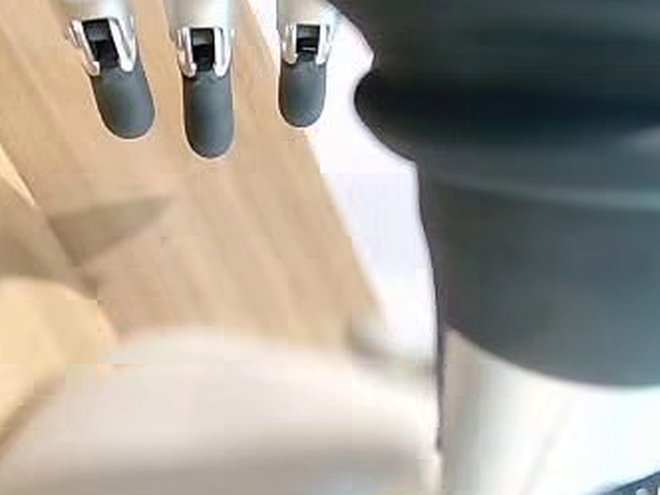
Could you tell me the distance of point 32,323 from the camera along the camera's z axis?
97 millimetres

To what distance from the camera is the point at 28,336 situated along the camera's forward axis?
0.09 metres

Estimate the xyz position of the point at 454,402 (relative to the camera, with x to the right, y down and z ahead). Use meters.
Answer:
(0.015, 0.019, 0.076)

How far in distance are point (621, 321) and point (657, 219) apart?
0.038 feet

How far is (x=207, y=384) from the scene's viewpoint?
0.13 m

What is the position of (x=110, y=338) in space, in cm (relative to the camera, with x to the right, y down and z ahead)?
(-4.9, 2.0, 12.7)

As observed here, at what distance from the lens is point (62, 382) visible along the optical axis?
3.83 inches

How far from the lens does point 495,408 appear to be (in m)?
0.07

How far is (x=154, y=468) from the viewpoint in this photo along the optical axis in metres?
0.10

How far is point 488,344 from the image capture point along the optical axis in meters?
0.07

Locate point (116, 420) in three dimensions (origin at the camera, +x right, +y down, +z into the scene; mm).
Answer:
(-37, 30, 100)

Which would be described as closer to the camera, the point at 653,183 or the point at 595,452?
the point at 653,183

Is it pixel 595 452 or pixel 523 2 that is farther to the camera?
pixel 595 452

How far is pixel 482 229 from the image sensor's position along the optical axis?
0.200ft

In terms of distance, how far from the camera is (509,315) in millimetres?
65

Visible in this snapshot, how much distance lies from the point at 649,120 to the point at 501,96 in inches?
0.43

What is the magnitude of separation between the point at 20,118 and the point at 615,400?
0.11 metres

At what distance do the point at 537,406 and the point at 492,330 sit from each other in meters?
0.01

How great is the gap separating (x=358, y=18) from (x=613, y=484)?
6.0 centimetres
